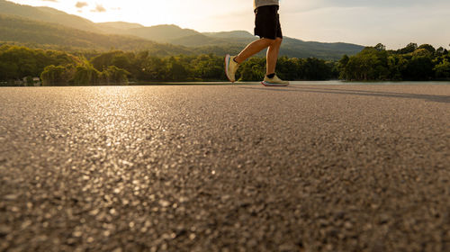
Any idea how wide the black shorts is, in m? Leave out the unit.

0.31

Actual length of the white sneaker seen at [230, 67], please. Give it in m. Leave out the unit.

0.30

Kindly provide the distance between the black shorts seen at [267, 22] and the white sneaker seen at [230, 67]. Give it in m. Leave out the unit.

0.69

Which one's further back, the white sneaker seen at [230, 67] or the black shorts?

white sneaker

